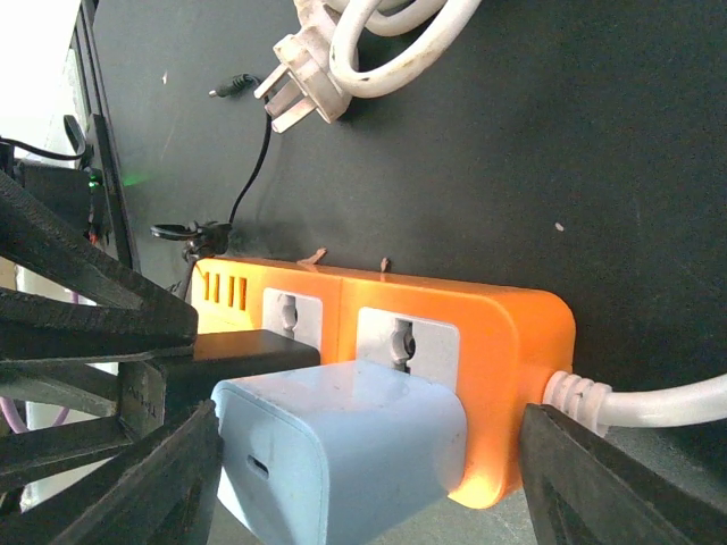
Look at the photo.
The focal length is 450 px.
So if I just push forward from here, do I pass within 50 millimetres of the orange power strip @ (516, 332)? Yes
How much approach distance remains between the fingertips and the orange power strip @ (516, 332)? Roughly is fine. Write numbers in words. Five millimetres
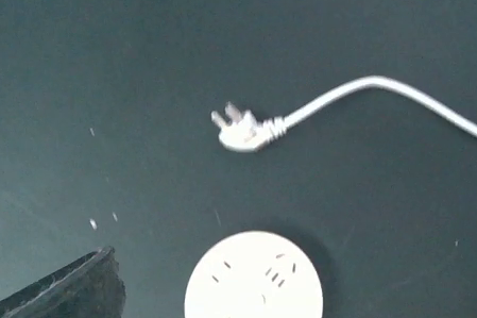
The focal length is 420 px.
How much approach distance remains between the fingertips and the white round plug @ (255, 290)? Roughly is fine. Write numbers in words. One hundred fifty-one millimetres
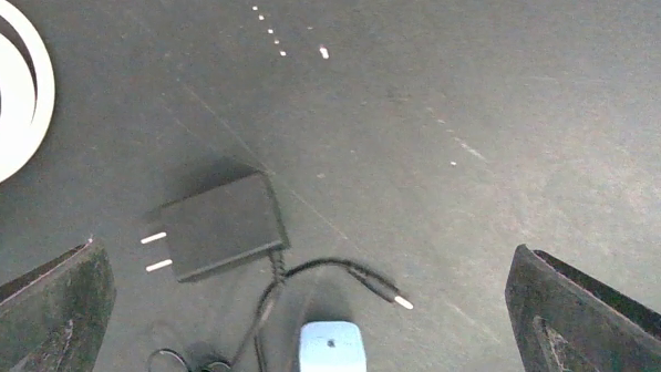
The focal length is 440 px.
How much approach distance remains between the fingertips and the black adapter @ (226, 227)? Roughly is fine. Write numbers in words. Seventy-six millimetres
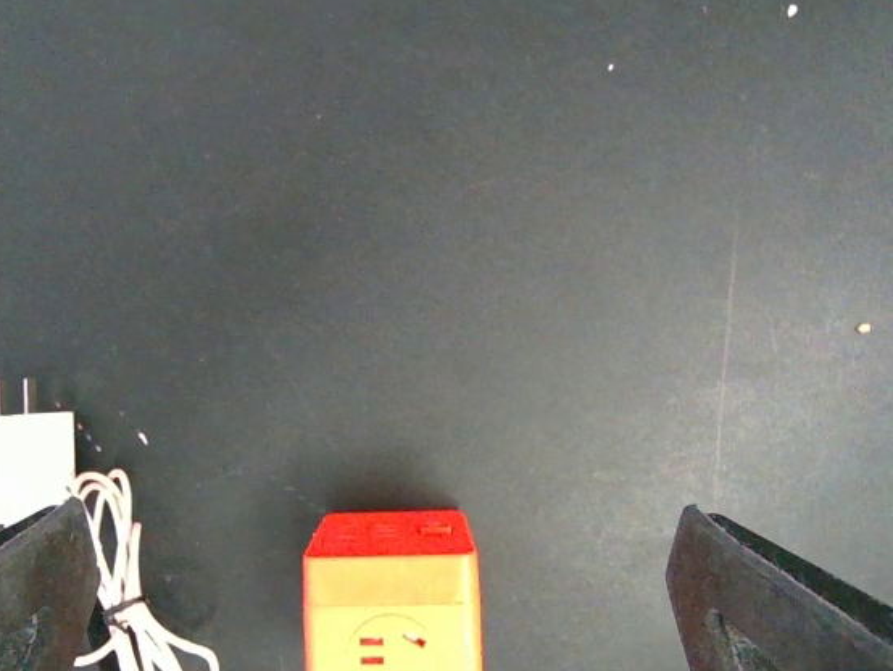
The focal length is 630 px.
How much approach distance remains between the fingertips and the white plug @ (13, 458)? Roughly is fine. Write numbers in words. One hundred twenty-eight millimetres
